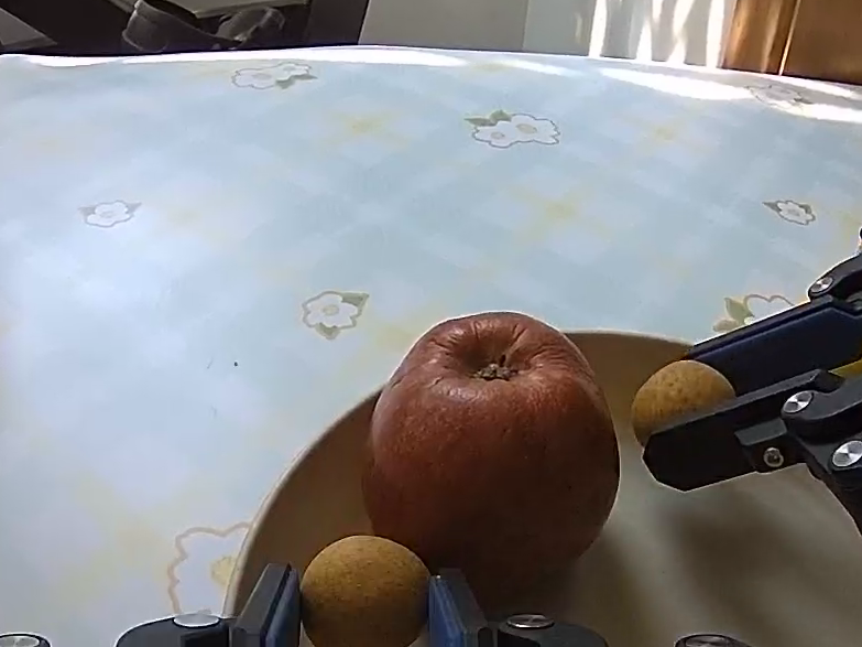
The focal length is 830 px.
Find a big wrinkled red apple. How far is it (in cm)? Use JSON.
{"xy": [491, 455], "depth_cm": 16.9}
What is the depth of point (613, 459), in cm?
18.3
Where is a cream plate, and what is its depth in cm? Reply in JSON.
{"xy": [761, 615], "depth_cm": 19.8}
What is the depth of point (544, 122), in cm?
39.4
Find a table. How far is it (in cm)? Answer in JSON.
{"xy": [155, 218], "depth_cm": 32.7}
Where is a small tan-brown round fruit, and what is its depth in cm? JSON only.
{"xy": [364, 601], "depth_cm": 15.1}
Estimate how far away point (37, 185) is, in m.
0.350
